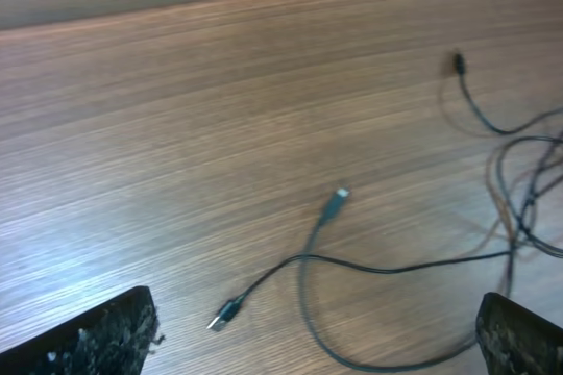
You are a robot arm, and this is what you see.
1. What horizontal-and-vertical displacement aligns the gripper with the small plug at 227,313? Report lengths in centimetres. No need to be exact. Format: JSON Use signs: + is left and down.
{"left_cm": 8, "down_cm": 15}
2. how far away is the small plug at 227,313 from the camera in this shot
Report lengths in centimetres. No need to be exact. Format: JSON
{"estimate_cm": 29}
